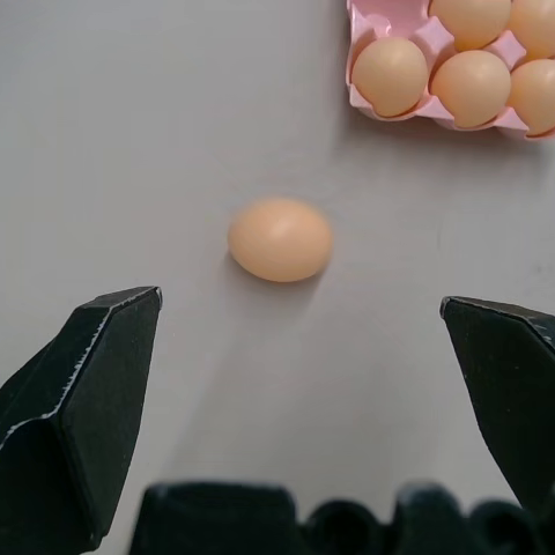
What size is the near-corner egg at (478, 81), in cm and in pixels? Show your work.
Actual span ~ 3.6 cm
Edges: (445, 108), (503, 63)
Span in pixels = sqrt((503 - 445)**2 + (108 - 63)**2) = 73 px
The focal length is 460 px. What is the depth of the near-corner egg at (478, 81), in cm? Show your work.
Depth = focal length * actual span / span in pixels = 460 * 3.6 / 73 = 22.7 cm
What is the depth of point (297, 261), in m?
0.197
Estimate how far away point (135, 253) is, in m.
0.214
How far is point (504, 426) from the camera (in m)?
0.080
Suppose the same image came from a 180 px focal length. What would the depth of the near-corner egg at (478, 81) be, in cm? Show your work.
Depth = focal length * actual span / span in pixels = 180 * 3.6 / 73 = 8.9 cm
